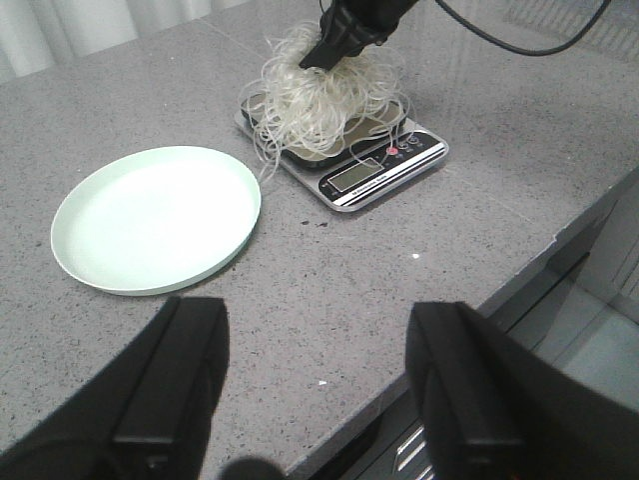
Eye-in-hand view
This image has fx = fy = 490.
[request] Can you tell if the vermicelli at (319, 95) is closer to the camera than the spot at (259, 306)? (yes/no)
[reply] No.
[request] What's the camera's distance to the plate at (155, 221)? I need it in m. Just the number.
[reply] 0.452
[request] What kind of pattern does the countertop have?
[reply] The countertop is grey with small dark and light speckles.
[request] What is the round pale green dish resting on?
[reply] It is resting on a countertop.
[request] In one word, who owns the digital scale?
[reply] Unknown
